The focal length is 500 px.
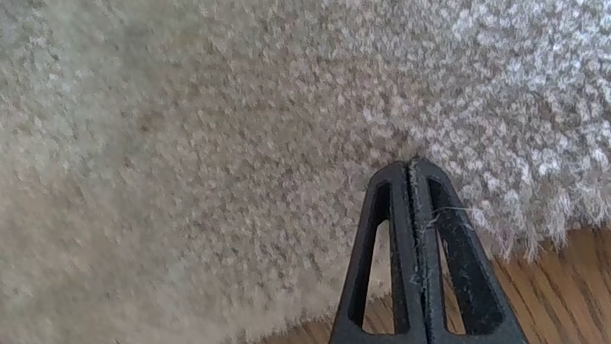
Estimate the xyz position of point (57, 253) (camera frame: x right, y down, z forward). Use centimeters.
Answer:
(-9.7, 3.3, 20.6)

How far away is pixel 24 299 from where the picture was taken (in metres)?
0.228

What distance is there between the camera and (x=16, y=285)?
226 millimetres

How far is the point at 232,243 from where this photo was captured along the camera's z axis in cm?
16.8

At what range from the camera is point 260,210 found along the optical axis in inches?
6.31

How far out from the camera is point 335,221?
0.150 meters

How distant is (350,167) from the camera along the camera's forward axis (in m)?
0.146

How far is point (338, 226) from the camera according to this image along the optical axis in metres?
0.149

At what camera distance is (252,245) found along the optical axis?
0.543 ft

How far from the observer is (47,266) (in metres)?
0.212
